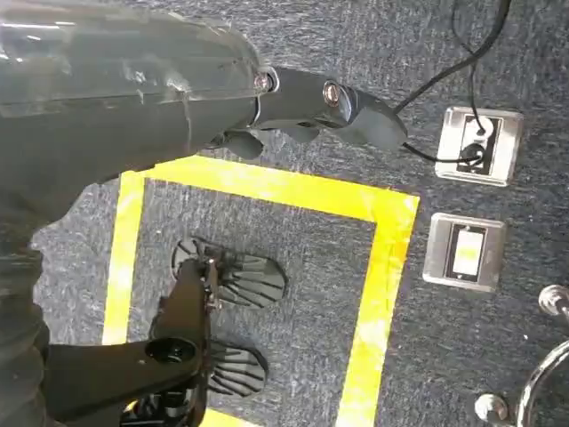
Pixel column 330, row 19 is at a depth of 65.4 centimeters.
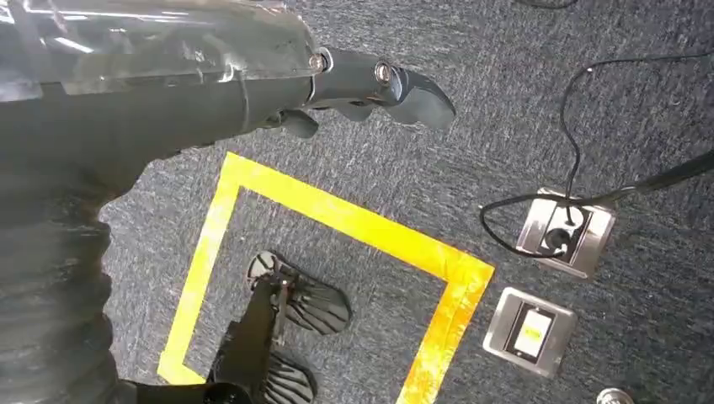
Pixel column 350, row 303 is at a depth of 70.5 centimeters.
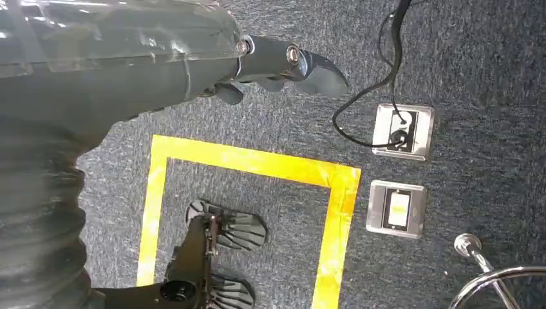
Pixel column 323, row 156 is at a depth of 66.7 centimeters.
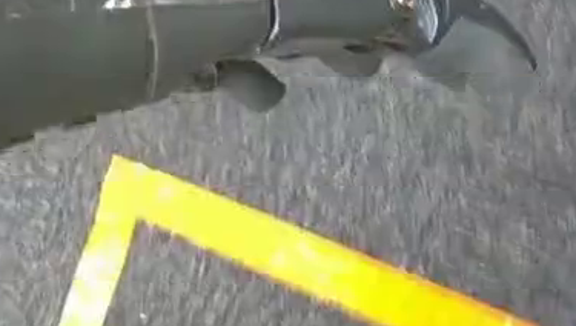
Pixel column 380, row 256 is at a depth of 67.1 centimeters.
